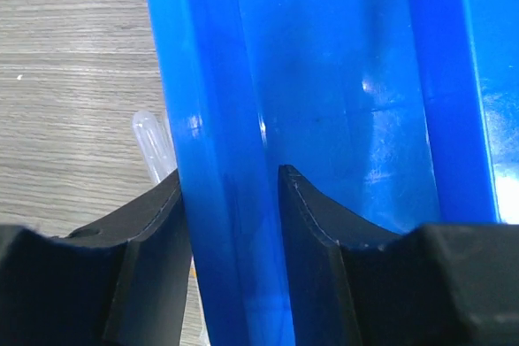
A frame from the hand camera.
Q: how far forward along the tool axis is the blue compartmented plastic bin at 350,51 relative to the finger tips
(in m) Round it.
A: About 0.05 metres
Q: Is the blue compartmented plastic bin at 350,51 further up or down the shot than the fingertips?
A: Up
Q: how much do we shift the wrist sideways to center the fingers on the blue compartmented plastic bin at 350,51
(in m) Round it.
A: Right 0.05 metres
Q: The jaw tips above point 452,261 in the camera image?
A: Yes
